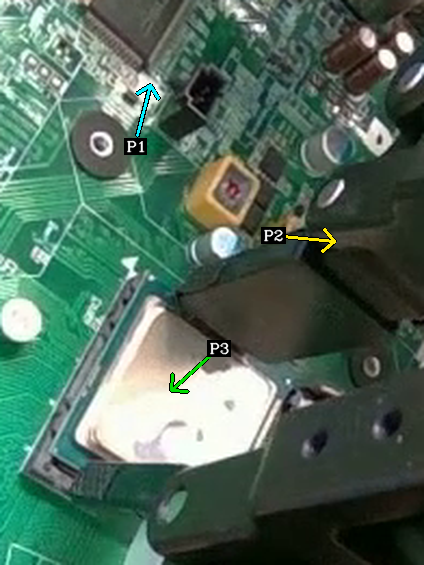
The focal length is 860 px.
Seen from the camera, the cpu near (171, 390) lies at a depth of 6 inches.
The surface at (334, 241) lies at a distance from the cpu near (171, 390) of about 2 inches.
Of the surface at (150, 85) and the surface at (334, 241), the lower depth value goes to the surface at (334, 241).
